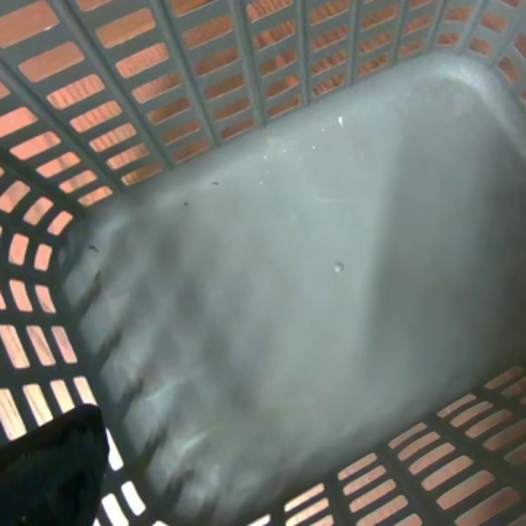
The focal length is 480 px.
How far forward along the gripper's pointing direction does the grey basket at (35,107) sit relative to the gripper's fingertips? About 152 millimeters.
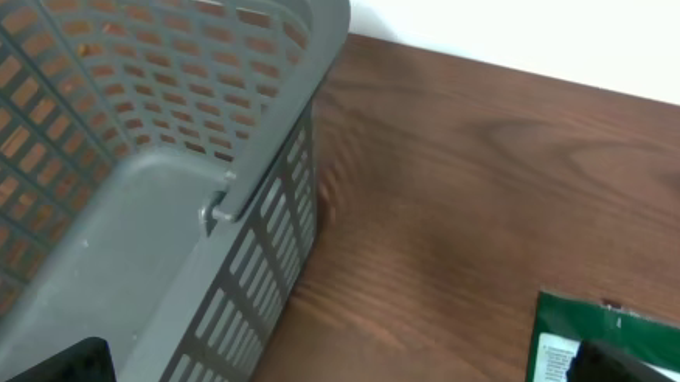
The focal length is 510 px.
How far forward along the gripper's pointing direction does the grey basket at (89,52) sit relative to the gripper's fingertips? About 377 millimeters.
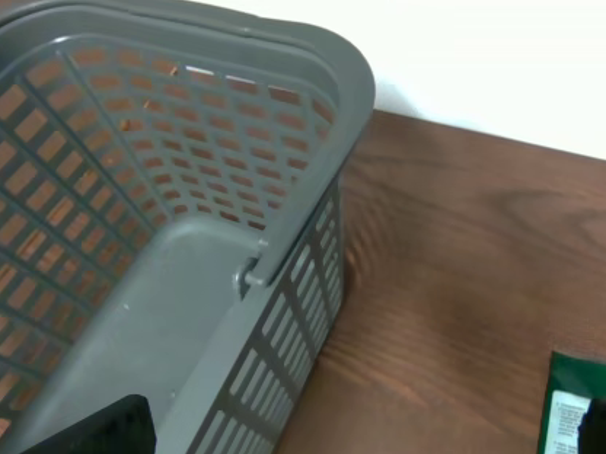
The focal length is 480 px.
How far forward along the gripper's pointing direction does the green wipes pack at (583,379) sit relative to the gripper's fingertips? About 275 millimeters.
